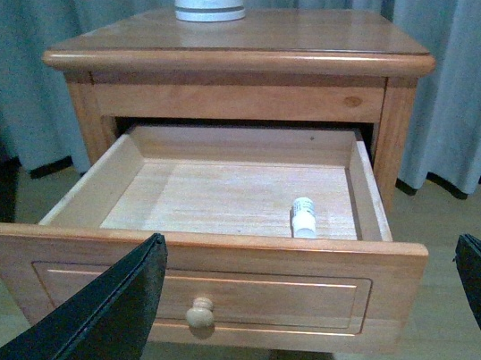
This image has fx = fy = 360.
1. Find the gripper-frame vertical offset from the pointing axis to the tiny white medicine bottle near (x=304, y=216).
down: 0.170 meters
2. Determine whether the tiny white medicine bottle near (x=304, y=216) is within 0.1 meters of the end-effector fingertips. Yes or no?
no
